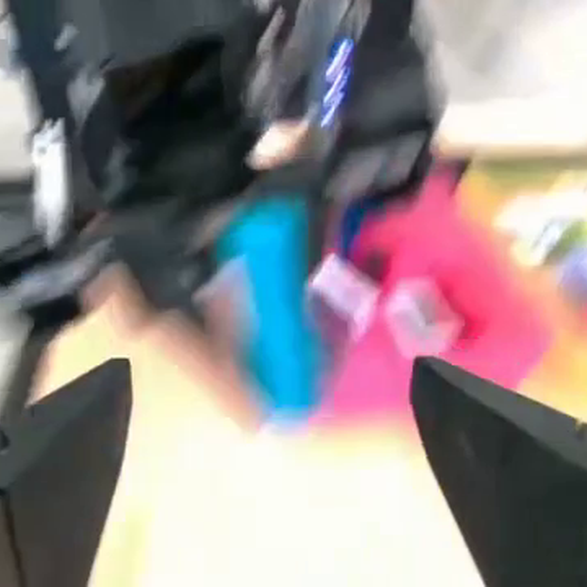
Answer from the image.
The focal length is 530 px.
Hey, is the teal block at <269, 318> within 0.07 m of your fingertips right now? (yes/no)
Yes.

